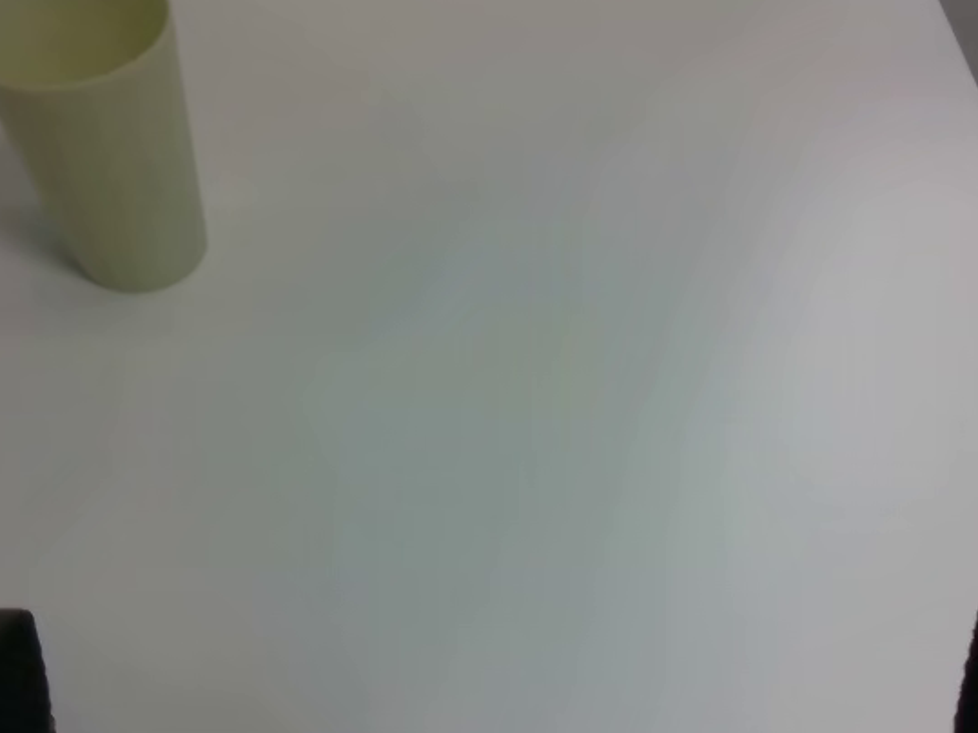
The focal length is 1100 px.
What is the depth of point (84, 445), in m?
0.414
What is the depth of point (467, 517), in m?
0.406
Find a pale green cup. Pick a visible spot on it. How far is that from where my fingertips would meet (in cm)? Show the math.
Where the fingertips would meet: at (511, 699), depth ≈ 12.0 cm
Pale green cup: at (75, 64), depth ≈ 43.0 cm
Forward = object depth - fingertip depth = 43.0 - 12.0 = 31.0 cm
Right of the fingertips ≈ -16.2 cm
Down from the fingertips ≈ -16.8 cm
Distance = √(forward² + right² + down²) = √(31.0² + (-16.2)² + (-16.8)²) = 38.8 cm
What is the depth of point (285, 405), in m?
0.433
